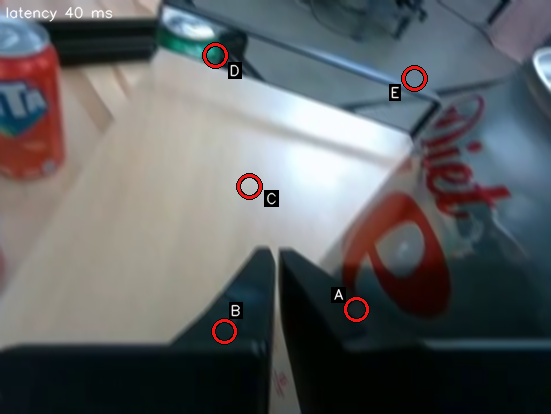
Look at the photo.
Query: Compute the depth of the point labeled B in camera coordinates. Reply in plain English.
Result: The depth is 0.061 m.
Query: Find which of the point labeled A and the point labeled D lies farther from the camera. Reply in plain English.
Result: I'd go with the point labeled D.
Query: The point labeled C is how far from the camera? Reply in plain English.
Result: It's about 0.199 m away.
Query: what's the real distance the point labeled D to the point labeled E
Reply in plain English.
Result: Just about 2.885 m.
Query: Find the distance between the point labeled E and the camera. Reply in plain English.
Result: Somewhere near 2.884 m.
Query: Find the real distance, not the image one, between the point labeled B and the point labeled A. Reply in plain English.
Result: approx 0.025 m
